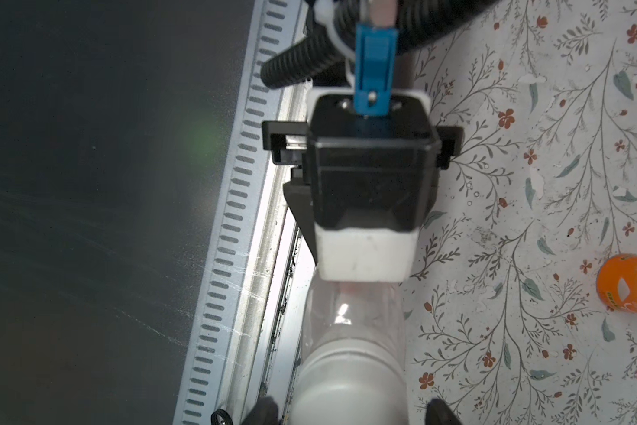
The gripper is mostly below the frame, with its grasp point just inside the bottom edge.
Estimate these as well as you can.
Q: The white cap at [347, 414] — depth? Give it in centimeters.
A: 8.6 cm.
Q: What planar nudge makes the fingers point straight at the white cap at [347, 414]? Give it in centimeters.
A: Left: 0.2 cm, up: 0.9 cm.
